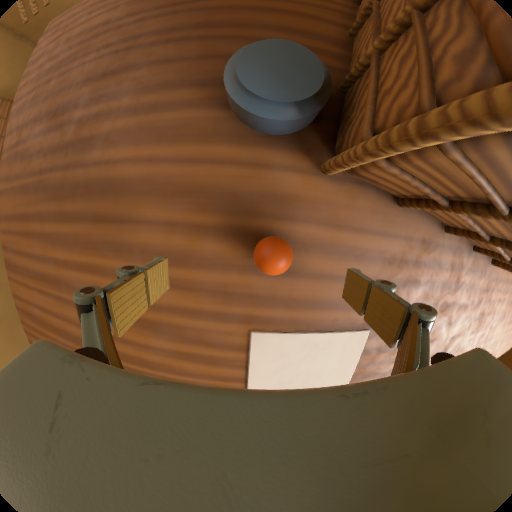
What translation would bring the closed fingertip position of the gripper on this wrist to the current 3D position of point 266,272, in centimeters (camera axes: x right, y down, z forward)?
(0.9, -0.5, 1.7)

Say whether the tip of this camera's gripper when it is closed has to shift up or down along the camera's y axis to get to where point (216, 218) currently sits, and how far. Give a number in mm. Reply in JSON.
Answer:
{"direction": "up", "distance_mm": 65}

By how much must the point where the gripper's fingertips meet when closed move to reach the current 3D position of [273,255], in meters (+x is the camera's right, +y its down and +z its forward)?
(0.015, -0.022, 0.006)

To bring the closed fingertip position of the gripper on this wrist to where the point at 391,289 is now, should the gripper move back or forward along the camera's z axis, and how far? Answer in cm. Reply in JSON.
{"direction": "back", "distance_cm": 5.5}

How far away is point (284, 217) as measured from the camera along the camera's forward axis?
0.769ft

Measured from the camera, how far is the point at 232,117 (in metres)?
0.205

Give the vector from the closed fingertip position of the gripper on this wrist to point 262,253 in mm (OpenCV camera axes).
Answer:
(4, -24, 10)

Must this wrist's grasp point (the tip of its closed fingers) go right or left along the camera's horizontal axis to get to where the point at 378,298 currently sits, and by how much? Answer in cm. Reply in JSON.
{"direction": "right", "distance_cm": 9.1}

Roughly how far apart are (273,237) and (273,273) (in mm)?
37

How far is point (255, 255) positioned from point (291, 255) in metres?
0.037

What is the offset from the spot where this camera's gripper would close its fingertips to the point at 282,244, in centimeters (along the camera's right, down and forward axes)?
(2.5, -3.4, 1.1)

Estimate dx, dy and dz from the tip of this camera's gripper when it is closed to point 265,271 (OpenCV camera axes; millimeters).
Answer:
(8, -6, 16)

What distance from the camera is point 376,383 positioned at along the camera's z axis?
0.028 meters

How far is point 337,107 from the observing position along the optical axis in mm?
200

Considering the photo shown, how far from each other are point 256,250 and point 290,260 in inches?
1.43

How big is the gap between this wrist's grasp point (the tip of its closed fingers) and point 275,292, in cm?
6.6

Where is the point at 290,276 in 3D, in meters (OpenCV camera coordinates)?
(0.042, 0.025, 0.252)

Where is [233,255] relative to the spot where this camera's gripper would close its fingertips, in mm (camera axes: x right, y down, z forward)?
(-28, -23, 46)

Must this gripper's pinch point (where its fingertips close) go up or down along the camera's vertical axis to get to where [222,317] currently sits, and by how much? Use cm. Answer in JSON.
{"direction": "down", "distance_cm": 5.8}

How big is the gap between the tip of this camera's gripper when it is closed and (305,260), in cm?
7.7
